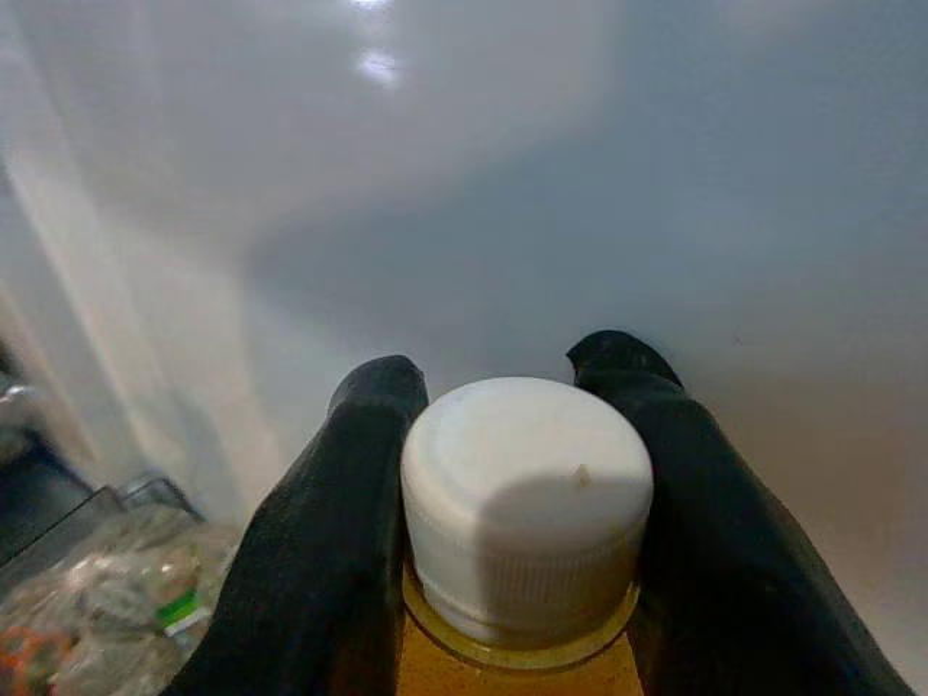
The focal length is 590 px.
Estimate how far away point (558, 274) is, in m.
0.091
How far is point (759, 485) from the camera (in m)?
0.063
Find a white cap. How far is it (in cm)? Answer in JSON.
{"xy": [527, 474], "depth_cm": 6.2}
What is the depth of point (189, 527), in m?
0.331
